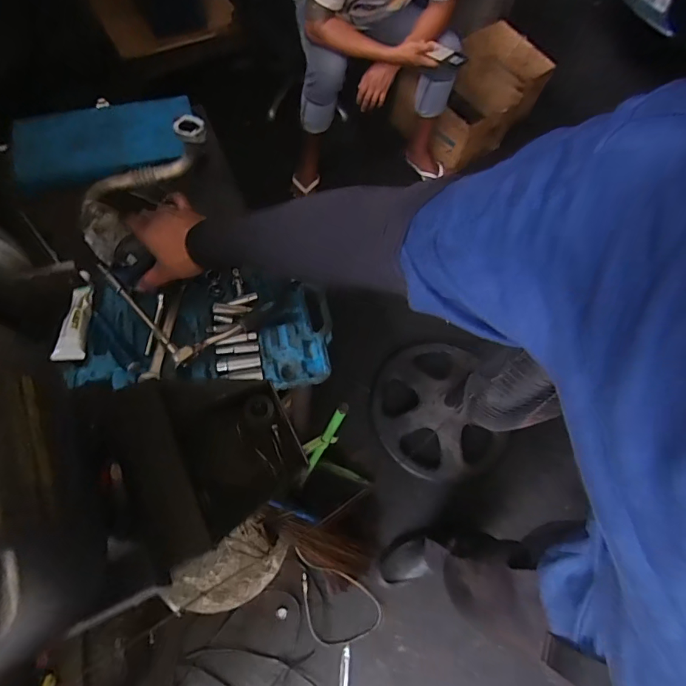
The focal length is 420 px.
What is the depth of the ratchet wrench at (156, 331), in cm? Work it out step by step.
Edges: (100, 263), (181, 363)
Real span parallel to the image plane ≈ 19.2 cm
Span in the image = √((181 − 100)² + (363 − 263)²) = 129 px
Distance from the camera = focal length × real span ÷ span in the image = 420 × 19.2 ÷ 129 = 62.5 cm
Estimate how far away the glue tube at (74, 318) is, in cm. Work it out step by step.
Edges: (89, 283), (62, 362)
Real span parallel to the image plane ≈ 12.0 cm
Span in the image = √((89 − 62)² + (362 − 283)²) = 83 px
Distance from the camera = focal length × real span ÷ span in the image = 420 × 12.0 ÷ 83 = 60.7 cm
